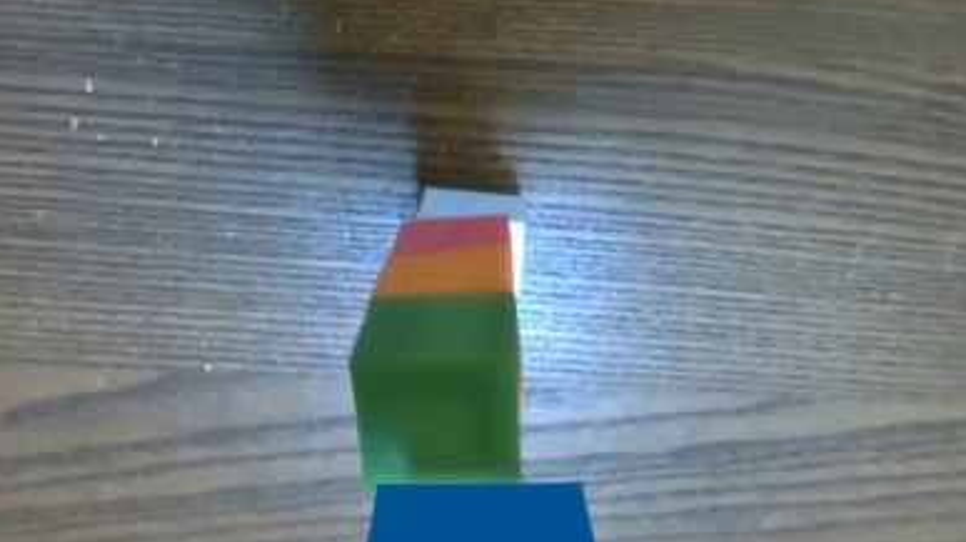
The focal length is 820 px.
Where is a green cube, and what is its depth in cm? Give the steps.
Pixel: (438, 340)
Edges: (355, 396), (519, 384)
Span in the image = √((519 - 355)² + (396 - 384)²) = 164 px
Physical span ≈ 2.6 cm
Depth = focal length · physical span / span in the image = 820 · 2.6 / 164 = 13.0 cm
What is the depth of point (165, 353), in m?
0.235
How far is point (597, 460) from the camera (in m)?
0.252
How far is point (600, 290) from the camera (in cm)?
22.9
